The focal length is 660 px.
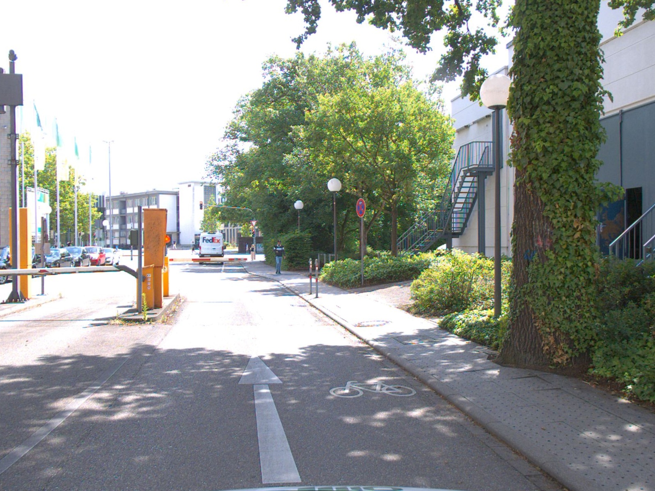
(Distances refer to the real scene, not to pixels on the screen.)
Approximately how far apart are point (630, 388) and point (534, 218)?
201 centimetres

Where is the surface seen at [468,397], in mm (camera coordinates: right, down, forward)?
(1367, 1399, 6438)

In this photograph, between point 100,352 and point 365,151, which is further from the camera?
point 365,151

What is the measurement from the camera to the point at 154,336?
1066 centimetres

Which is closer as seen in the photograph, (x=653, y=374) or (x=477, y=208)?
(x=653, y=374)

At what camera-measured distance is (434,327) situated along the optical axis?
11.4 m

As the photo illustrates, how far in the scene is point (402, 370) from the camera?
798 cm

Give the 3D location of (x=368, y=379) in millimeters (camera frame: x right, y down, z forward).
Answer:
(454, 1428, 7415)

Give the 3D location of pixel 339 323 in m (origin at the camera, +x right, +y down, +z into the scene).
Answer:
(0.23, 1.46, 13.10)

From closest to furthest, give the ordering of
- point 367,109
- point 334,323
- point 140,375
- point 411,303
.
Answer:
point 140,375 < point 334,323 < point 411,303 < point 367,109

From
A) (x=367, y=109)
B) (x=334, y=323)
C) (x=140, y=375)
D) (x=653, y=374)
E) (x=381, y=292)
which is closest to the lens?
(x=653, y=374)

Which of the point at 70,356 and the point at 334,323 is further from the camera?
the point at 334,323

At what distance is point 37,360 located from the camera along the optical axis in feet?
27.6

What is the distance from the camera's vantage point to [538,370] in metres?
7.33

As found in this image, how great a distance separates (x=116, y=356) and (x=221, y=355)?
138 centimetres

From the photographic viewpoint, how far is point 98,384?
690 centimetres

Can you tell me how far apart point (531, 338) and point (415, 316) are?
5.59 m

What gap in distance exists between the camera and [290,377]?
746cm

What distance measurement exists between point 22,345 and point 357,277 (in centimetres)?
1344

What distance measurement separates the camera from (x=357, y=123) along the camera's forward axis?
973 inches

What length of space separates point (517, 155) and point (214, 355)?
4.56 meters

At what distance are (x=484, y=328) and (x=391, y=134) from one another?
46.9 feet

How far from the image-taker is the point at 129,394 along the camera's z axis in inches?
260
